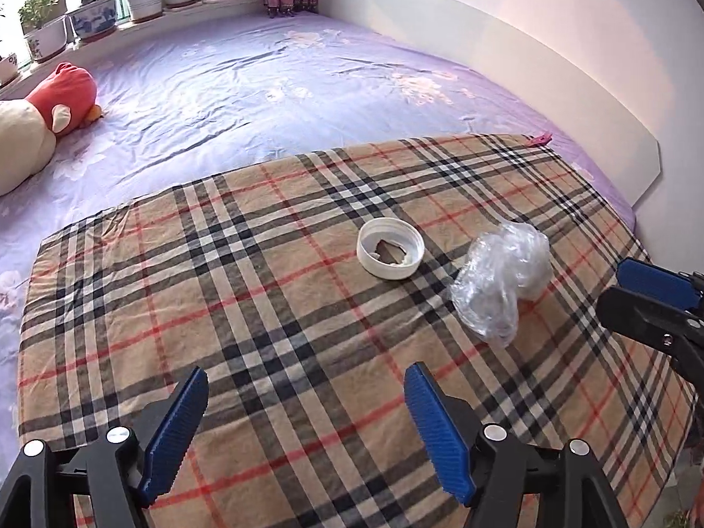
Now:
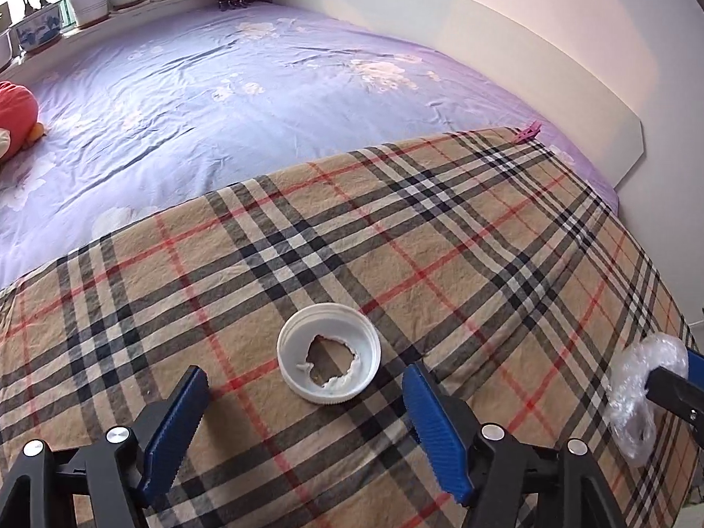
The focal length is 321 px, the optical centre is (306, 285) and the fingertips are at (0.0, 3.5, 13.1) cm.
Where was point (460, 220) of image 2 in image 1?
[477, 189]
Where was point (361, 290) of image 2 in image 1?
[409, 219]
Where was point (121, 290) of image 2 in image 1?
[235, 207]
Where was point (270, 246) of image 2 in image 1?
[346, 189]
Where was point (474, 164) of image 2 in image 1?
[491, 156]
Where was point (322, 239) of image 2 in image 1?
[382, 188]
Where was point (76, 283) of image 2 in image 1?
[193, 201]
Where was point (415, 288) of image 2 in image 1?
[445, 224]
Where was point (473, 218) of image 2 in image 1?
[487, 189]
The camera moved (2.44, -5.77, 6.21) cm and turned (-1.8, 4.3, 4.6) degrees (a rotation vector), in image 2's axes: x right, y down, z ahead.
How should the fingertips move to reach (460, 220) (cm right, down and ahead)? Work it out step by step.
In image 1: (477, 189)
Lens distortion: too large to triangulate
Estimated depth ~ 17.5 cm
Right of the camera ~ 9.2 cm
Down from the camera ~ -3.9 cm
From the fingertips = (right, down, depth) - fingertips = (9.2, -3.9, 17.5) - (0.0, 3.5, 13.1) = (9.2, -7.4, 4.4) cm
Between the fingers? no
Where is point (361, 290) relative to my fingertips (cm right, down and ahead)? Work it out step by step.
In image 1: (409, 219)
Lens distortion: small
Corrected for the turn = (409, 219) rotated by (1.8, -4.3, -4.6) degrees = (378, 203)
Parallax in y = 203 - 290 = -87 px
Pixels from centre = 203 - 285 = -82 px
Depth = (focal length * move down - pixels from centre * move ahead) / parallax = (321 * (-5.77) - (-82) * 6.21) / (-87) = (-1852.17 - (-509.22)) / (-87) = -1342.95 / (-87) = 15.4 cm
Right of the camera = (x - centre x) * depth / focal length = (361 - 306) * 15.4 / 321 = 2.6 cm
Down from the camera = (y - centre y) * depth / focal length = (290 - 285) * 15.4 / 321 = 0.2 cm
From the fingertips = (right, down, depth) - fingertips = (2.6, 0.2, 15.4) - (0.0, 3.5, 13.1) = (2.6, -3.3, 2.3) cm
Between the fingers? no
